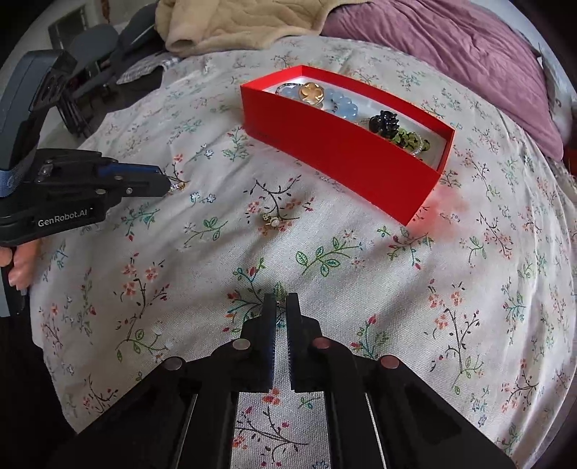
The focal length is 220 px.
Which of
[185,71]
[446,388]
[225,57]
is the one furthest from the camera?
[185,71]

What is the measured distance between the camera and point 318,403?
0.315ft

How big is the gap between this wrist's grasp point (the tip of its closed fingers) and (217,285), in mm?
43

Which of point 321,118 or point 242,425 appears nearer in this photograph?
point 242,425

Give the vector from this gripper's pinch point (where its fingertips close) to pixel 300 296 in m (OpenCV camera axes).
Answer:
(0.010, -0.005, 0.002)

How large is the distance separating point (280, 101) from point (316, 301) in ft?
0.495

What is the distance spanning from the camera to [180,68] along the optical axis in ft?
1.488

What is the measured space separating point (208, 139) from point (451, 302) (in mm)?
255

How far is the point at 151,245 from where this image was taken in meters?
0.148

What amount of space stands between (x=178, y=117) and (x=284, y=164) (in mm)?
185

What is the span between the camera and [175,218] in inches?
6.37

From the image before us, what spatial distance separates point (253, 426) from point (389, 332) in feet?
0.313

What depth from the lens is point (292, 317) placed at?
10.1 centimetres

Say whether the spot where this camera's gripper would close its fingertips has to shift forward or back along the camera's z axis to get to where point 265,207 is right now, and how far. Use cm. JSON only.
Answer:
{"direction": "forward", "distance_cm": 3.2}

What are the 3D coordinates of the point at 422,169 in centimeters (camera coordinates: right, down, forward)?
(8.6, -4.6, 11.2)

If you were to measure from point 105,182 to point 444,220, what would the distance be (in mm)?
252

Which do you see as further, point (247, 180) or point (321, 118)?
point (247, 180)

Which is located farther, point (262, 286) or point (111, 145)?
point (111, 145)

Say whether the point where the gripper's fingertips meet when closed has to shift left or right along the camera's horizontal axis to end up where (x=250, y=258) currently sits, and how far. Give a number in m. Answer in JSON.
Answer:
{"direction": "left", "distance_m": 0.022}

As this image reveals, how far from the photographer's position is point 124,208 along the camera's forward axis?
0.529ft

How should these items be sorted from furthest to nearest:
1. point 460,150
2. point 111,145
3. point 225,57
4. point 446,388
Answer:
point 225,57 → point 111,145 → point 460,150 → point 446,388

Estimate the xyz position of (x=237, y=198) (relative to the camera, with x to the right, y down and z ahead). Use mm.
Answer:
(-35, -35, 168)

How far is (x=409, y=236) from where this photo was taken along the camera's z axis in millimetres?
145

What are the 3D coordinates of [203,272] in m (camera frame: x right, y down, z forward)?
(-0.051, 0.019, 0.137)

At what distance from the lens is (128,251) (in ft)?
0.468

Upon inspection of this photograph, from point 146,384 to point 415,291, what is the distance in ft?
0.492

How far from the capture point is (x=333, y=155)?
15.8cm
